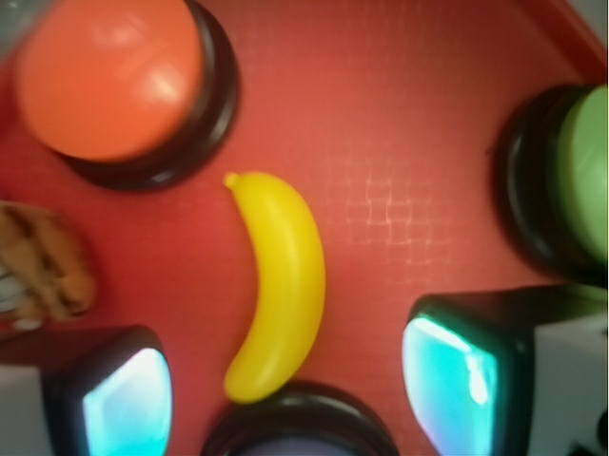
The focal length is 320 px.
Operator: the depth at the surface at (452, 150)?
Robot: 13 centimeters, roughly.
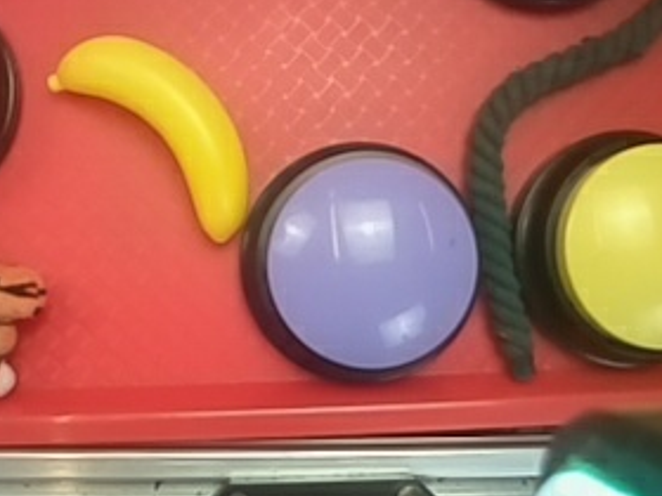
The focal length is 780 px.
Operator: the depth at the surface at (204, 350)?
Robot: 29 centimeters, roughly.
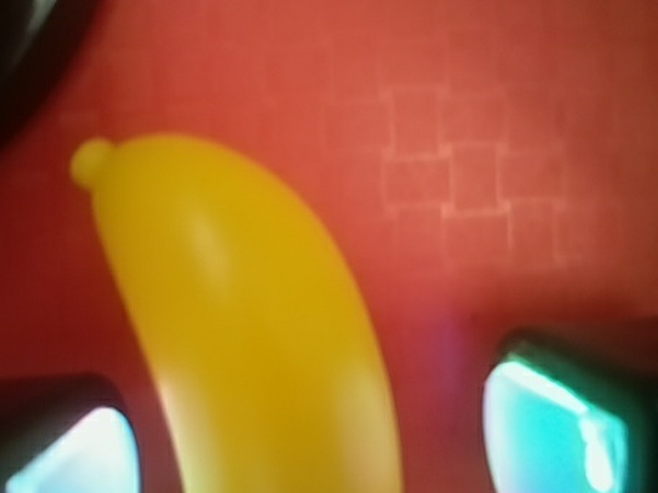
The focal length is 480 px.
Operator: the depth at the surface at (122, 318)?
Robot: 7 centimeters, roughly.
